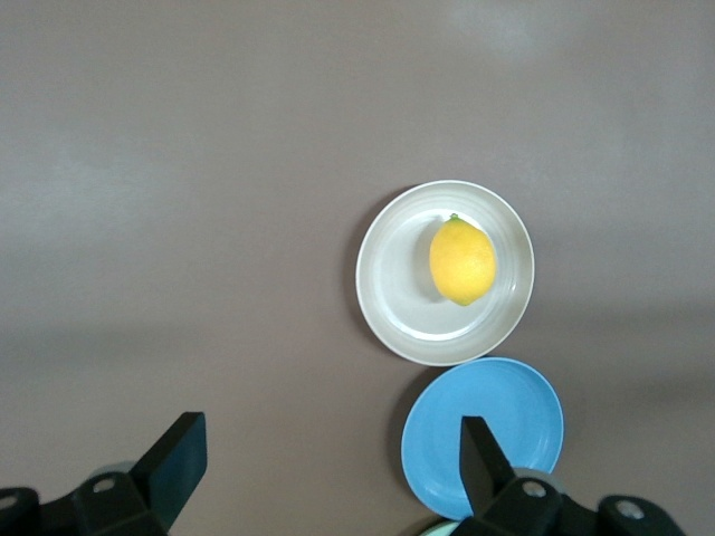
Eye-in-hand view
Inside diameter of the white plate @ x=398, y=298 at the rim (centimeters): 18.8
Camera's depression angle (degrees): 78
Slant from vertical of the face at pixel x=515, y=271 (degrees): 62
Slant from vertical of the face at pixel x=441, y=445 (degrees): 86
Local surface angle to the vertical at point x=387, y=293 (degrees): 82
